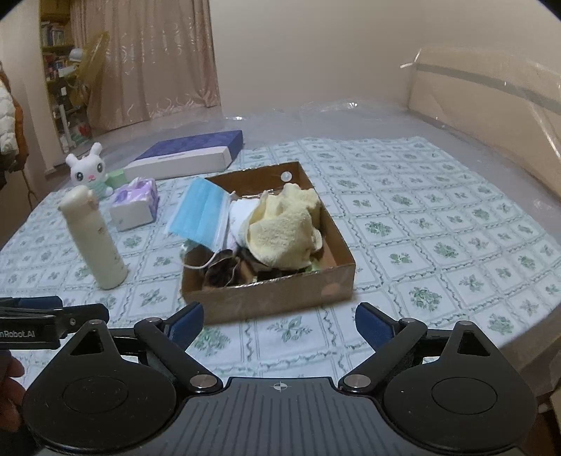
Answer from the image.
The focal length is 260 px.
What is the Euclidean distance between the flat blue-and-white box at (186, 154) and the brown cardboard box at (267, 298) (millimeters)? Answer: 580 millimeters
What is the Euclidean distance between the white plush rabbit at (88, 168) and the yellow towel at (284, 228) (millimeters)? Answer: 675 millimeters
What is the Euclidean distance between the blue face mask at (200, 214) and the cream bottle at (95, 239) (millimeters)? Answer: 183 millimeters
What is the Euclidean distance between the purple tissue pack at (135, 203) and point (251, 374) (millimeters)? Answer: 439 millimeters
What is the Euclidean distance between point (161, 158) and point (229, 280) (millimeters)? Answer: 573 millimeters
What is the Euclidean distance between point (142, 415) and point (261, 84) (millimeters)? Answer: 1583 millimeters
